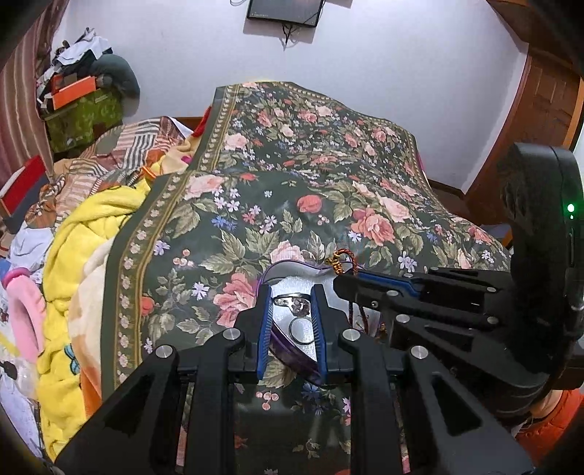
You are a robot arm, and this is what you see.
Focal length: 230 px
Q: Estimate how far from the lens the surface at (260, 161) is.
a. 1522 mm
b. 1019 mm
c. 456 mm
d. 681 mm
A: c. 456 mm
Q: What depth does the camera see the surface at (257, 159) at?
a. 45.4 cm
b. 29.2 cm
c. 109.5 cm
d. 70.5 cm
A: a. 45.4 cm
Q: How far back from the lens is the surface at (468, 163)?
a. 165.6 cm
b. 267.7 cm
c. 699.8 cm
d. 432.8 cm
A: a. 165.6 cm
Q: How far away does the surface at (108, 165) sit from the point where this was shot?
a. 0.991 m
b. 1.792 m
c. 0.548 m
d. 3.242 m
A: c. 0.548 m
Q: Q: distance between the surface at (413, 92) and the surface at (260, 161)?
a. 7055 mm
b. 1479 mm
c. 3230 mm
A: b. 1479 mm
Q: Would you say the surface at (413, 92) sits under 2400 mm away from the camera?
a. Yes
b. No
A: a. Yes
